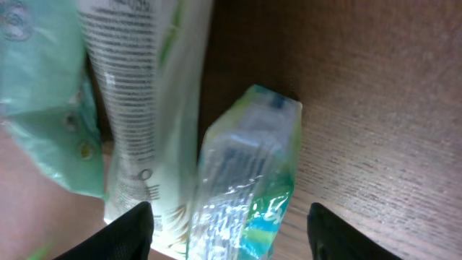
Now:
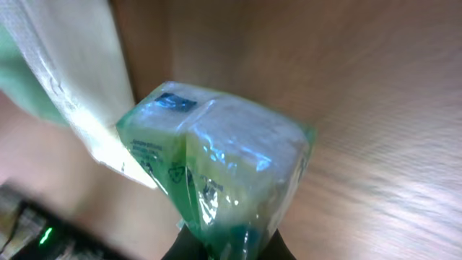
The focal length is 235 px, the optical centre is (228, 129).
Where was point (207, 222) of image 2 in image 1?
moved
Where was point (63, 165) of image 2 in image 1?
[37, 218]
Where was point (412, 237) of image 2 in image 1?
out of view
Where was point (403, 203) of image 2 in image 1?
out of view
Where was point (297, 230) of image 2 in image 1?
out of view
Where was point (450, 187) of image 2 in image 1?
out of view
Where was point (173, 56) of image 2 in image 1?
hidden
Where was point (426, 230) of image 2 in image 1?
out of view
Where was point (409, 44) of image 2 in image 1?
out of view
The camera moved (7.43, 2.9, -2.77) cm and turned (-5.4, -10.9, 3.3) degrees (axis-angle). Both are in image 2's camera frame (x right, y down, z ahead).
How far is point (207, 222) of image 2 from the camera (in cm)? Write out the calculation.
Same point in image 1: it moved, so can't triangulate
Depth ≈ 6.7 cm
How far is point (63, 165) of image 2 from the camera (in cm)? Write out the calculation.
Same point in image 1: (37, 218)
Lens distortion: small
Without the rotation = (37, 218) rotated by (5.4, 10.9, -3.3) degrees = (110, 193)
Shift in x = 110 − 63 = 47 px
Pixels from centre = 110 − 228 = -118 px
Depth = (focal length × move right − pixels from centre × move ahead) ÷ shift = (235 × 7.43 − (-118) × (-2.77)) ÷ 47 = (1746.05 − 326.86) ÷ 47 = 1419.19 ÷ 47 = 30.2 cm
